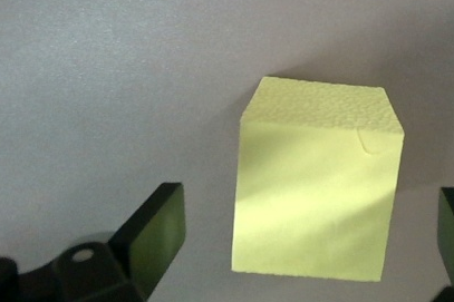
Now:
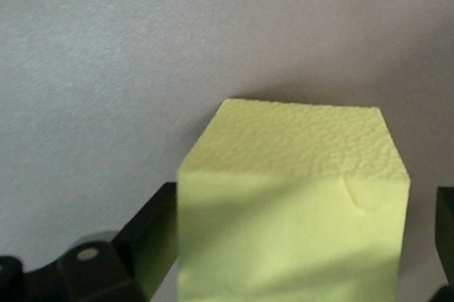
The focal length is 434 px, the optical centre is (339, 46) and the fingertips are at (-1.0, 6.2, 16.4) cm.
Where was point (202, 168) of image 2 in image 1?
[257, 119]
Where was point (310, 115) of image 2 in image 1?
[330, 90]
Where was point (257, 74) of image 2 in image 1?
[287, 58]
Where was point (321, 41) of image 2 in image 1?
[339, 34]
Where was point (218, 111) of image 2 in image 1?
[259, 85]
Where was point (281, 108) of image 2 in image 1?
[307, 85]
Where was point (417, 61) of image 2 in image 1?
[417, 51]
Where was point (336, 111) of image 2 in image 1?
[350, 89]
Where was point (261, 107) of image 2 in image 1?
[292, 83]
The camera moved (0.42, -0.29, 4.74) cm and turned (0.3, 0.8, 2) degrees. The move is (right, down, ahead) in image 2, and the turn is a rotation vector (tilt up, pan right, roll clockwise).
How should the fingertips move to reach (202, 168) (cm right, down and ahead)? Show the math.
Same point in image 1: (257, 119)
Lens distortion: small
Corrected for the turn = (257, 119) rotated by (-0.3, -0.8, -2) degrees = (253, 124)
Shift in x = 253 - 202 = 51 px
Pixels from centre = 253 - 339 = -86 px
Depth = (focal length * move right - pixels from centre * move ahead) / shift = (434 * 0.42 - (-86) * 4.74) / 51 = (182.28 - (-407.64)) / 51 = 589.92 / 51 = 11.6 cm
Right of the camera = (x - centre x) * depth / focal length = (202 - 339) * 11.6 / 434 = -3.7 cm
Down from the camera = (y - centre y) * depth / focal length = (168 - 46) * 11.6 / 434 = 3.3 cm
From the fingertips = (right, down, depth) - fingertips = (-3.7, 3.3, 11.6) - (-1.0, 6.2, 16.4) = (-2.7, -2.9, -4.8) cm
Between the fingers? no
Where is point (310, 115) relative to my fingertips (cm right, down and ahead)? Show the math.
Same point in image 1: (330, 90)
Lens distortion: small
Corrected for the turn = (330, 90) rotated by (-0.3, -0.8, -2) degrees = (326, 93)
Shift in y = 93 - 115 = -22 px
Pixels from centre = 93 - 46 = 47 px
Depth = (focal length * move down - pixels from centre * move ahead) / shift = (434 * (-0.29) - 47 * 4.74) / (-22) = (-125.86 - 222.78) / (-22) = -348.64 / (-22) = 15.8 cm
Right of the camera = (x - centre x) * depth / focal length = (310 - 339) * 15.8 / 434 = -1.1 cm
Down from the camera = (y - centre y) * depth / focal length = (115 - 46) * 15.8 / 434 = 2.5 cm
From the fingertips = (right, down, depth) - fingertips = (-1.1, 2.5, 15.8) - (-1.0, 6.2, 16.4) = (-0.1, -3.7, -0.6) cm
Between the fingers? no
